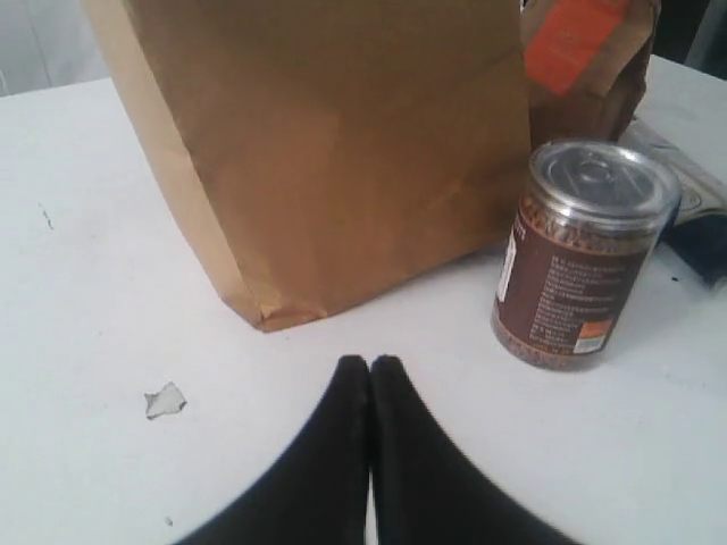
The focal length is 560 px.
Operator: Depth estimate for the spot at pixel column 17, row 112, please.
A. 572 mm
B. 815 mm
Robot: A
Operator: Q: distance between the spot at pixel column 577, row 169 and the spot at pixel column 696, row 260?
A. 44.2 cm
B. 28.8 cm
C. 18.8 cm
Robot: C
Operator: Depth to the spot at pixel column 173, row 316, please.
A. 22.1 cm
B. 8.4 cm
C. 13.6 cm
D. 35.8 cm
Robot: D
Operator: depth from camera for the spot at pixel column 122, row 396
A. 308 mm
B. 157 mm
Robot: A
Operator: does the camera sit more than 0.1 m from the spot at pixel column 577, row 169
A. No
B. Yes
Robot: B
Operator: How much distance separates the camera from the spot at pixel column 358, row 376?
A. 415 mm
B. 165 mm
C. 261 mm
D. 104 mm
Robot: D
